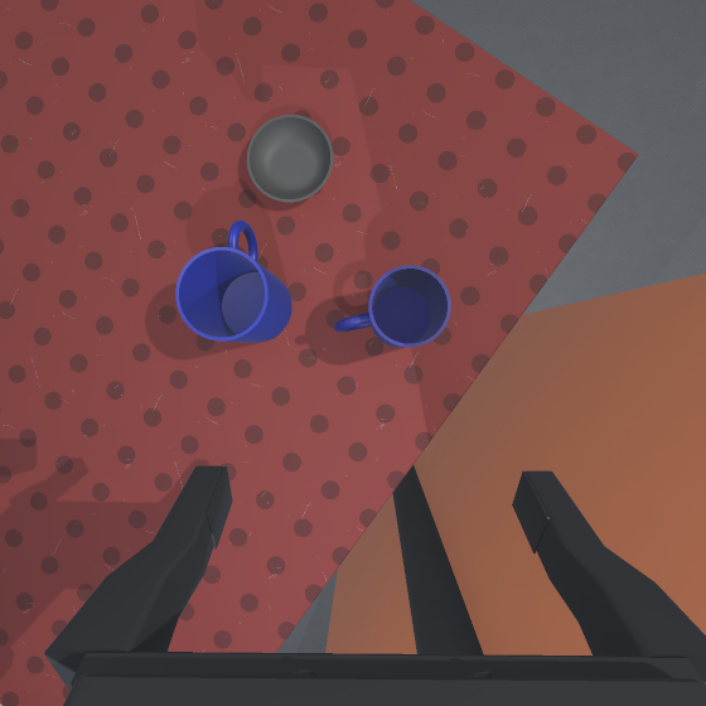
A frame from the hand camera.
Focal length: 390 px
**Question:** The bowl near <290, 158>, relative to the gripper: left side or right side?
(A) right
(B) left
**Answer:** B

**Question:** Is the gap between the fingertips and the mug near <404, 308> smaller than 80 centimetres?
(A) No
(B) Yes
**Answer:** B

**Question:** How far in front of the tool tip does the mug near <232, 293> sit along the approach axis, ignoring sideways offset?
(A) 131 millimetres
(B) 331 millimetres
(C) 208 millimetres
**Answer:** B

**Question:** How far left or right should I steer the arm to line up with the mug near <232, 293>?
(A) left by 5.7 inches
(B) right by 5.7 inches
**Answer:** A

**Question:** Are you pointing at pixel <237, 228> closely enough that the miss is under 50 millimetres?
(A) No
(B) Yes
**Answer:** A

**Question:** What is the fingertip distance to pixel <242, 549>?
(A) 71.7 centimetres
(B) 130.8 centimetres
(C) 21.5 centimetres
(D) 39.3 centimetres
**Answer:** D

